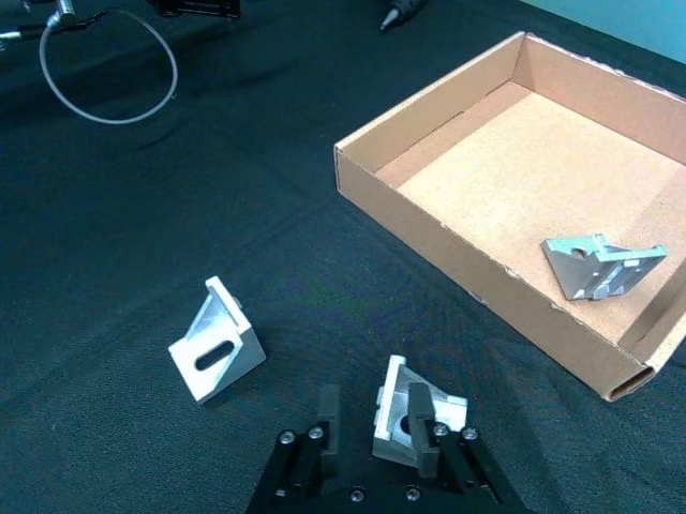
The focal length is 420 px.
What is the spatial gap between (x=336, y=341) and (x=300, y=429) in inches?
1.93

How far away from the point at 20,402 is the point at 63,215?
129 mm

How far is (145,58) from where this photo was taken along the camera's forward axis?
396 millimetres

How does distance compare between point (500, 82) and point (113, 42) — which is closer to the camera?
point (500, 82)

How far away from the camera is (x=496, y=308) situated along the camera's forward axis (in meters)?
0.23

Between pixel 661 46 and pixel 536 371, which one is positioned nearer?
pixel 536 371

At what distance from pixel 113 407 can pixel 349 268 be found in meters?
0.14

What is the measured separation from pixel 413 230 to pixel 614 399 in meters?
0.13

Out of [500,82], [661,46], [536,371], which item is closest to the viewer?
[536,371]

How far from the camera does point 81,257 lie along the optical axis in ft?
0.87

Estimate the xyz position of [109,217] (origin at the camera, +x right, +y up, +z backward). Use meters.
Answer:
(-0.157, 0.027, -0.284)

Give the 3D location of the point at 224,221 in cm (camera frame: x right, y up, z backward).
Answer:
(-7.8, 2.4, -28.0)

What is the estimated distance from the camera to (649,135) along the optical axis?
12.01 inches

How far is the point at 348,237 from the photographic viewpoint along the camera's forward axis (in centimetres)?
26.9

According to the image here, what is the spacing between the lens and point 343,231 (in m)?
0.27

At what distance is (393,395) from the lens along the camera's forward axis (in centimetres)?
17.1

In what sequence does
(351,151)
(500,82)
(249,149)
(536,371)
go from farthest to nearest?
1. (500,82)
2. (249,149)
3. (351,151)
4. (536,371)

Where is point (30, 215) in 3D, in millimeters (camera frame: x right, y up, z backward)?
(-214, 29, -287)

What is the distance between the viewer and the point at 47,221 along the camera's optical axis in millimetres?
284

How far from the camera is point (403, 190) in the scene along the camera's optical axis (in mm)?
289

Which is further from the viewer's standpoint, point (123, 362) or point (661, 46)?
point (661, 46)

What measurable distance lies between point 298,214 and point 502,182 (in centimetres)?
14.2

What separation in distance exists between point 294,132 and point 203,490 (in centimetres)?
25.0
